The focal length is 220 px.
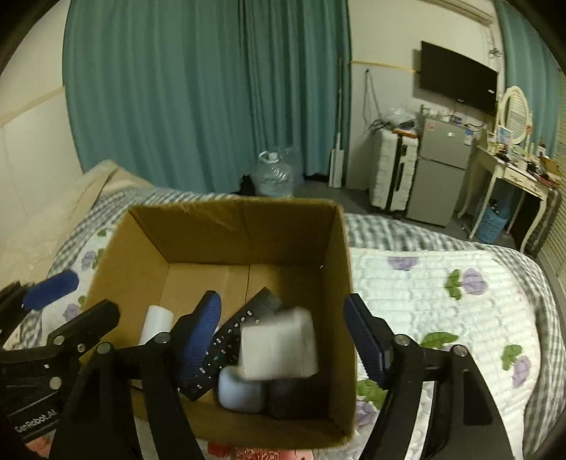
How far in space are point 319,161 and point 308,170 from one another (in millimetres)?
135

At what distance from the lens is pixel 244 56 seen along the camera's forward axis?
4.700ft

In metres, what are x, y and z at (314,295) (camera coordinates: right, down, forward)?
(0.035, 0.065, 0.237)

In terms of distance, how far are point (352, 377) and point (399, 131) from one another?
58.12 inches

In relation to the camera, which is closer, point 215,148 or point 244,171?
point 215,148

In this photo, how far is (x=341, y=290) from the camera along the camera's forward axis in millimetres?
157

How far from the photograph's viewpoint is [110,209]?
16.58 inches

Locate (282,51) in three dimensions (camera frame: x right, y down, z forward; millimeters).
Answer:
(-3, -1632, 1399)

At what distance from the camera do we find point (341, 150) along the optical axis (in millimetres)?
1781

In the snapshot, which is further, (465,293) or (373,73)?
(373,73)

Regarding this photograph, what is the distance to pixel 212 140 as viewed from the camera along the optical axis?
142.6cm

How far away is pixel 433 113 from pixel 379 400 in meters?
1.681

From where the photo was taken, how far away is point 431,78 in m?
1.012

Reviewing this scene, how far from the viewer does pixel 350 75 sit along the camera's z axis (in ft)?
4.375

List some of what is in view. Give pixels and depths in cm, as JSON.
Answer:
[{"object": "open cardboard box", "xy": [244, 226], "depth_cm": 21.1}, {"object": "white block", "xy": [279, 347], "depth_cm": 15.5}, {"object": "black remote", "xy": [234, 336], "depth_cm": 19.3}, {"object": "floral quilt", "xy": [442, 308], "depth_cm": 20.0}, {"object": "white bottle", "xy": [156, 322], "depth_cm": 19.4}]

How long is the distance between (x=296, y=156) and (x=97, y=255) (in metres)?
1.792

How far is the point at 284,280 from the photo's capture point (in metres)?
0.251

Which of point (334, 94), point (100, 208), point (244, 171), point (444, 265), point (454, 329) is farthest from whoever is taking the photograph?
point (244, 171)
